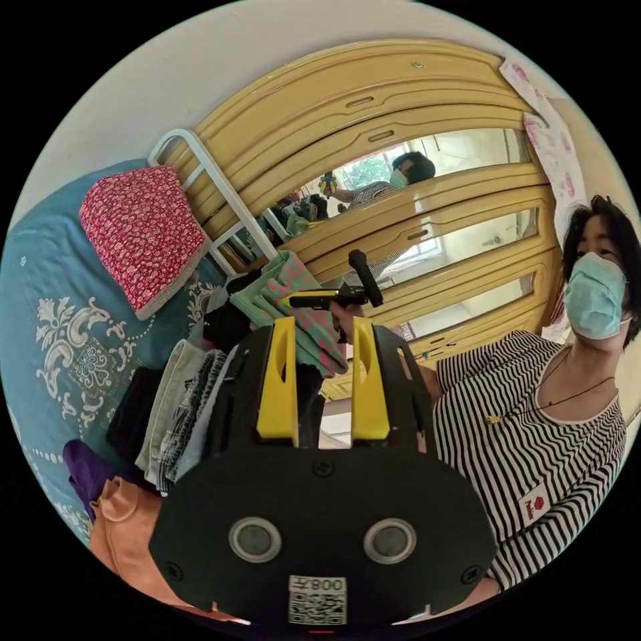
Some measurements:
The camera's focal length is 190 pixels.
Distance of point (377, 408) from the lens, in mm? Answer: The camera is separated from point (377, 408) by 70 mm.
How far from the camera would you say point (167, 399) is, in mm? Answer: Point (167, 399) lies at roughly 258 mm from the camera.
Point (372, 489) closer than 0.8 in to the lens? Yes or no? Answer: No
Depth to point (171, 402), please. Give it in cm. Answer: The distance between the lens and point (171, 402) is 26.4 cm.
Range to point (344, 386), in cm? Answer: In camera coordinates, point (344, 386) has a depth of 124.9 cm.
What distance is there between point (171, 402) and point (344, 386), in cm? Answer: Measured in 3D, the distance from point (171, 402) to point (344, 386) is 110.7 cm.
